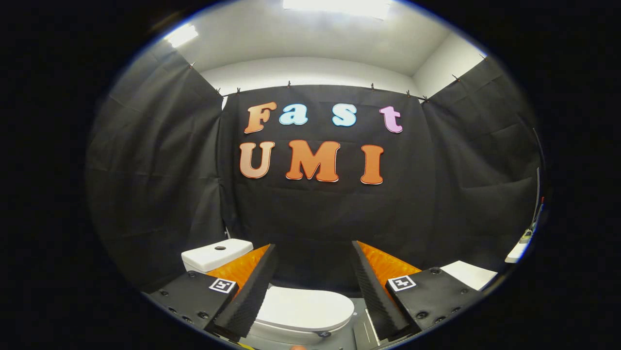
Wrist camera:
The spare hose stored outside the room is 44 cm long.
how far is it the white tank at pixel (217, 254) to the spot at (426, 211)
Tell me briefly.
About 1368 mm, straight-line.
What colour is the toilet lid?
The toilet lid is white.
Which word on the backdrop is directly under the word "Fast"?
The word "UMI" is directly under "Fast".
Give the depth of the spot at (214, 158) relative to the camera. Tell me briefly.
Approximately 1212 mm.
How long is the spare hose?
44 cm
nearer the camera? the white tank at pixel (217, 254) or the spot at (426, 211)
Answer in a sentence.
The white tank at pixel (217, 254) is closer.
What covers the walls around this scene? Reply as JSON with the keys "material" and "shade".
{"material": "fabric curtains", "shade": "dark"}
